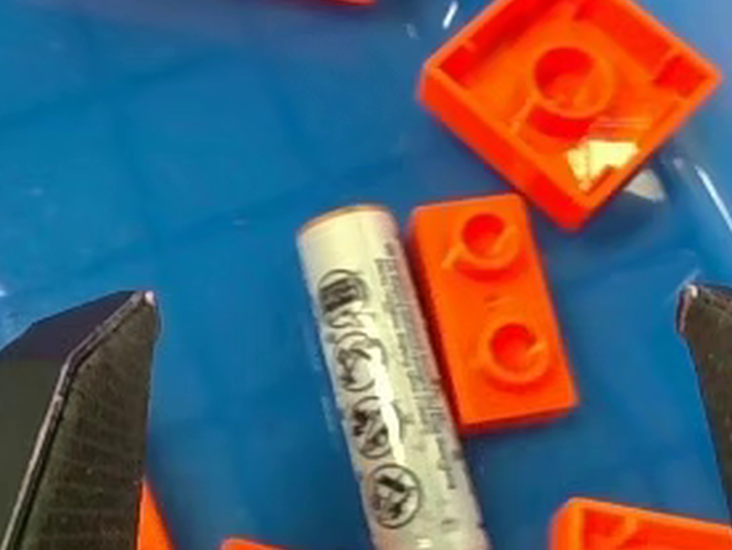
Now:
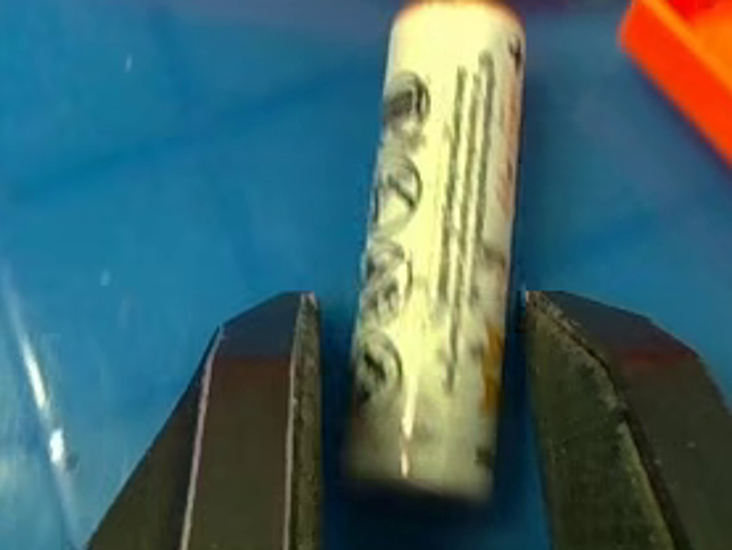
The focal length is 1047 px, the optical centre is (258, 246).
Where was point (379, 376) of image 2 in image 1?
moved
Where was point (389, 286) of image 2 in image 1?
moved
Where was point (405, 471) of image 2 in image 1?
moved
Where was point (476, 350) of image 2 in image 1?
moved
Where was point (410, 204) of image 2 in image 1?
moved
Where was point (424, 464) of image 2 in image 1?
moved
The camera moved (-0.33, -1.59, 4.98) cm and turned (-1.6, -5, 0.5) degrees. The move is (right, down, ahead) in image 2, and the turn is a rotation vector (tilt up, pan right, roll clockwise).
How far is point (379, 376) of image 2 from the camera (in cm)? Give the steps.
Same point in image 1: it moved, so can't triangulate
Depth by eye ≈ 9.7 cm
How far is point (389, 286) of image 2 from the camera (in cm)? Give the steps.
Same point in image 1: it moved, so can't triangulate
Depth by eye ≈ 10.0 cm
